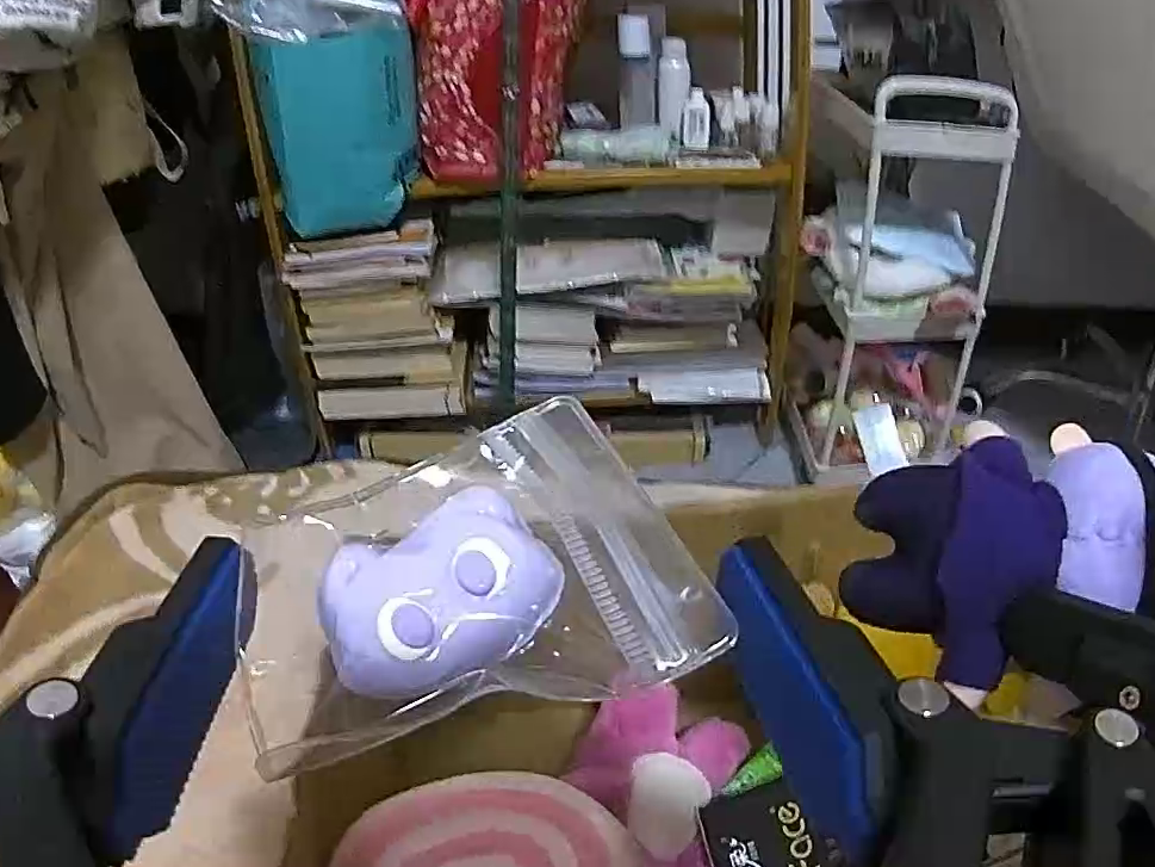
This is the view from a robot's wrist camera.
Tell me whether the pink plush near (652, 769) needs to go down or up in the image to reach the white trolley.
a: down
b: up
b

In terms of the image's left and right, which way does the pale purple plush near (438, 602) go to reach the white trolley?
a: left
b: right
b

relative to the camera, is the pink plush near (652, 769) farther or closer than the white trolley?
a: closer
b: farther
a

